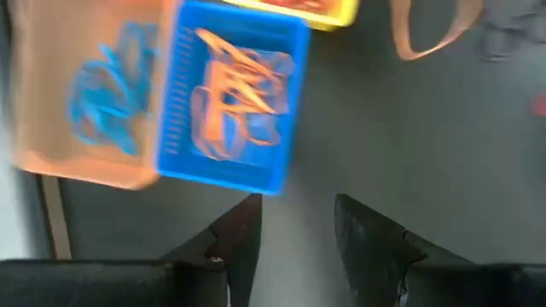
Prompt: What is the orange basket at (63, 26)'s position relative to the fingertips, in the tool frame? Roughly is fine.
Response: You'd move 22 centimeters to the left, 8 centimeters up and 20 centimeters forward.

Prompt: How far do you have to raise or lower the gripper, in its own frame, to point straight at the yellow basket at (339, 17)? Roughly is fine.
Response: The up/down move of the end effector in its own frame that lines it up with the yellow basket at (339, 17) is 9 centimeters up.

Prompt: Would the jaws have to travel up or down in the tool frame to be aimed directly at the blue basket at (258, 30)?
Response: To aim directly at the blue basket at (258, 30), the end effector must shift, in its own frame, up.

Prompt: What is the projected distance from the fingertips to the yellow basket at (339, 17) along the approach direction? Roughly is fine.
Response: 16 centimeters in the pointing direction.

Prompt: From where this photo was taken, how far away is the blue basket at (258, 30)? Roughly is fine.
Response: That's 25 centimeters.

